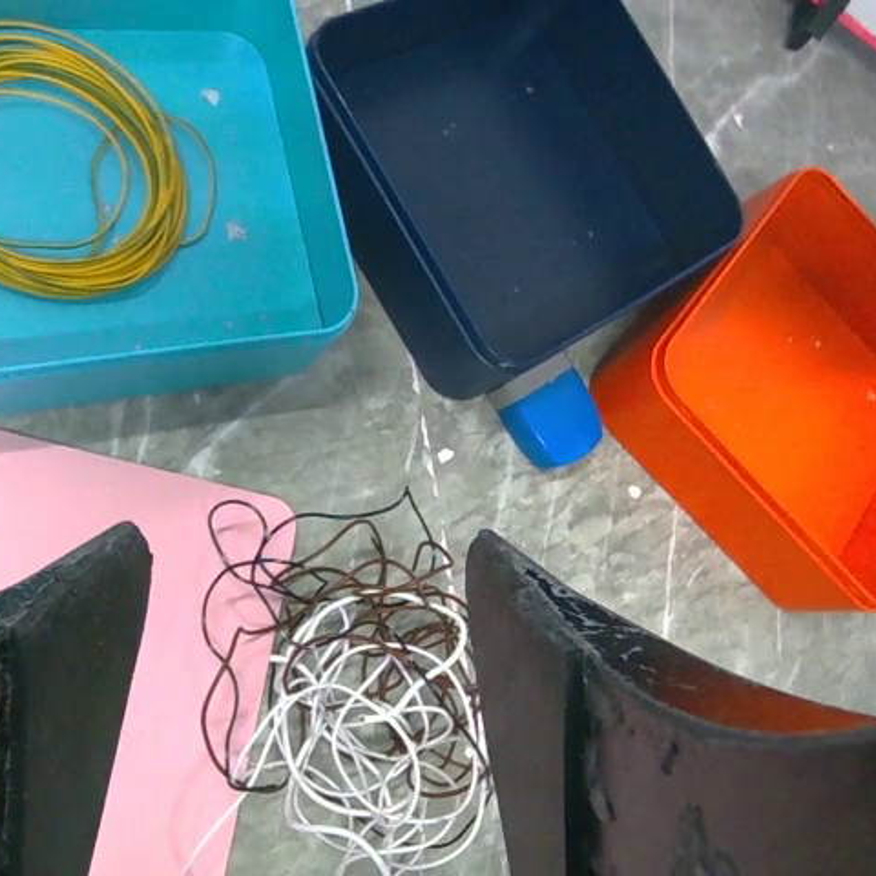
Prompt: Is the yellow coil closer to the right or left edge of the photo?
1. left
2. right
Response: 1.

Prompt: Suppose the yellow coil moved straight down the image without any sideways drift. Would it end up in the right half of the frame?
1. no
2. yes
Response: 1.

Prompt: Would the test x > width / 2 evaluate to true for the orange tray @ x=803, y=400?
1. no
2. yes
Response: 2.

